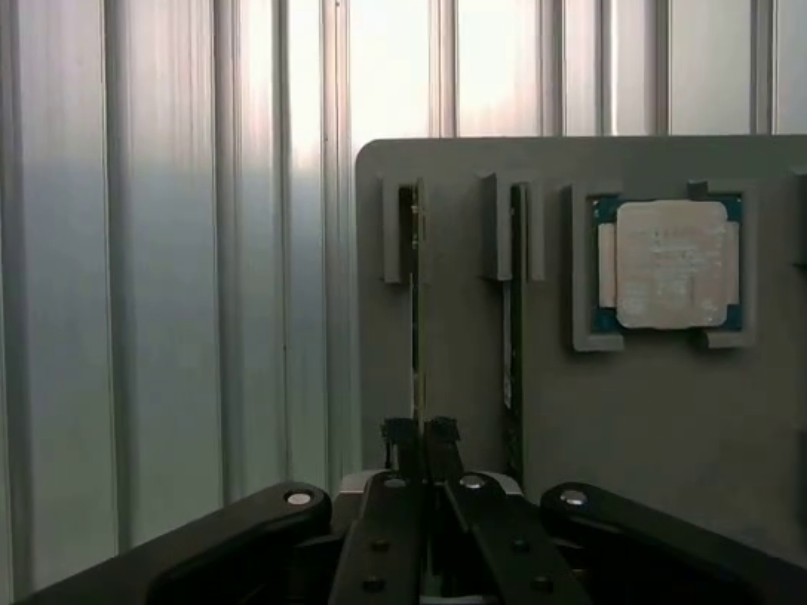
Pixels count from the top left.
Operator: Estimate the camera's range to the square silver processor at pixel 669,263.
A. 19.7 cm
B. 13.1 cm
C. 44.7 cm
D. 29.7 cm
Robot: A. 19.7 cm
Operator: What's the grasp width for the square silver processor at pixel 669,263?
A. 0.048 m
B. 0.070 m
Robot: A. 0.048 m
